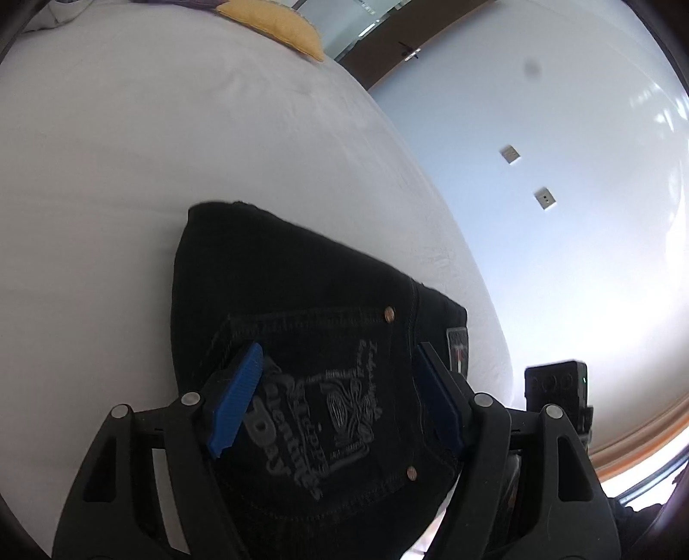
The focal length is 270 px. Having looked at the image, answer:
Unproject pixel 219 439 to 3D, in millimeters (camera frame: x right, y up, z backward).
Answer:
(-35, -46, -61)

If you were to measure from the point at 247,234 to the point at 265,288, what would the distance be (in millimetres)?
32

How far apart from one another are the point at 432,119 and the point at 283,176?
1.941 meters

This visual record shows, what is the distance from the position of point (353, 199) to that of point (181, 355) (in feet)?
0.925

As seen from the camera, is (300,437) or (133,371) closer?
(133,371)

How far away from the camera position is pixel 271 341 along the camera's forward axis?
13.0 centimetres

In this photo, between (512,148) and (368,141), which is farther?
(512,148)

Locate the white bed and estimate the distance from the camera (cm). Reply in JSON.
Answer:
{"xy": [172, 150], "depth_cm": 16.8}

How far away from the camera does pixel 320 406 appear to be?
0.133 metres

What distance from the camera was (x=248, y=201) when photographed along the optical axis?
205 millimetres

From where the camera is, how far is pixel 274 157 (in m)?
0.261

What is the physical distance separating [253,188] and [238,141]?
0.229ft

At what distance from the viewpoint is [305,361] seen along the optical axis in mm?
138

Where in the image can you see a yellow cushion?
(275, 26)

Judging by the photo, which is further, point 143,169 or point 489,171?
point 489,171

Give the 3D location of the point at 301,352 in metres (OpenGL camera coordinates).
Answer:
(-0.021, -0.038, -0.139)

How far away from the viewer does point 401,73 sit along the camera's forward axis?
1866 mm

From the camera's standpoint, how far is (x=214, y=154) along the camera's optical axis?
20.1 centimetres

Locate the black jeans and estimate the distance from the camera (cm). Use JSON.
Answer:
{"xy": [310, 327], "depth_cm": 14.8}

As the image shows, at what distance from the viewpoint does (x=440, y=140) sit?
5.314 ft
